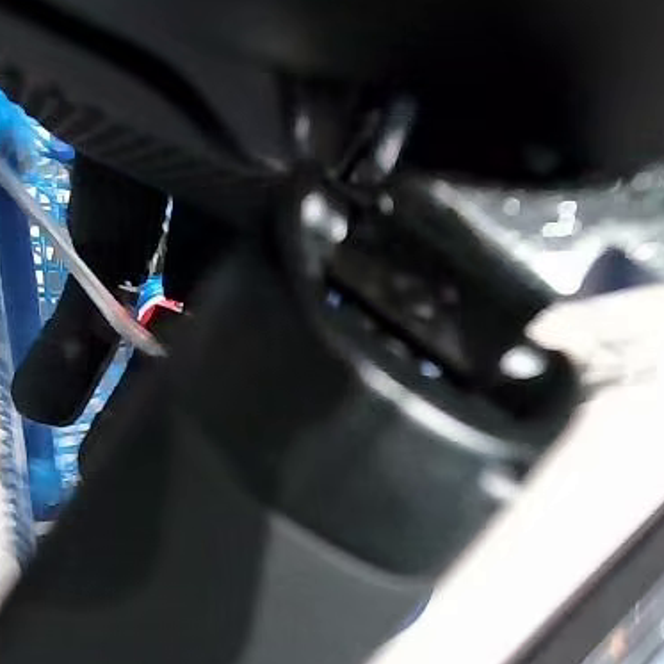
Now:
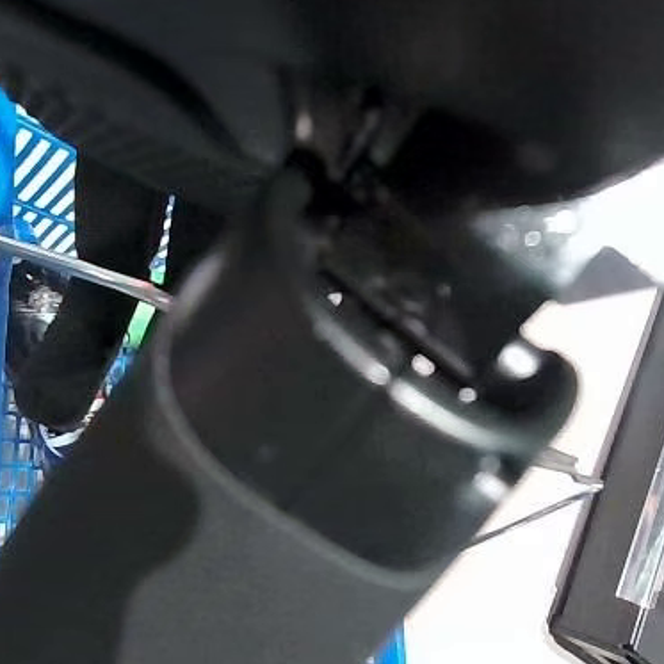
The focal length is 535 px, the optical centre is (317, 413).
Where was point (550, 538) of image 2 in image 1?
[496, 635]
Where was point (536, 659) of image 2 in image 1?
out of view
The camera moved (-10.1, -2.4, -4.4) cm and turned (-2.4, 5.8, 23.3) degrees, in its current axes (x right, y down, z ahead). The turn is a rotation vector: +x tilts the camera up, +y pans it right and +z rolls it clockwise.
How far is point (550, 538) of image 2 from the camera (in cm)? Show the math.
In image 1: (496, 635)
Lens distortion: small
Without the rotation = (496, 635) rotated by (2.4, -5.8, -23.3) degrees = (501, 529)
Shift in x = 501 - 550 = -49 px
Pixels from centre = 501 - 317 = 184 px
Depth = (focal length × move right - pixels from centre × move ahead) / shift = (535 × (-10.1) - 184 × (-4.4)) / (-49) = (-5403.5 - (-809.6)) / (-49) = -4593.9 / (-49) = 93.8 cm
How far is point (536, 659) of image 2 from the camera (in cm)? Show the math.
In image 1: out of view, so can't triangulate
Depth by eye ≈ 92.0 cm
